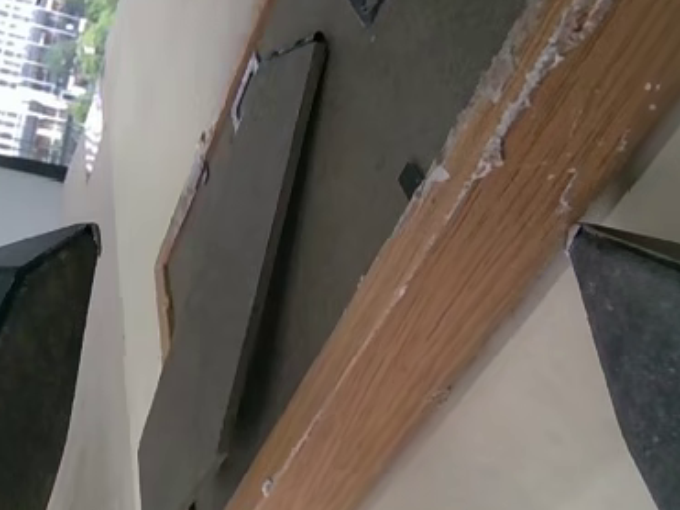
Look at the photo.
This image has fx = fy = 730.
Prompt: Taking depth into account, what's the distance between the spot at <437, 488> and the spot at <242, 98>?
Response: 115 mm

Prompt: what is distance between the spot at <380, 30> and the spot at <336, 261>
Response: 45 mm

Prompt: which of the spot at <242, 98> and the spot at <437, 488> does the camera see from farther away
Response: The spot at <242, 98>

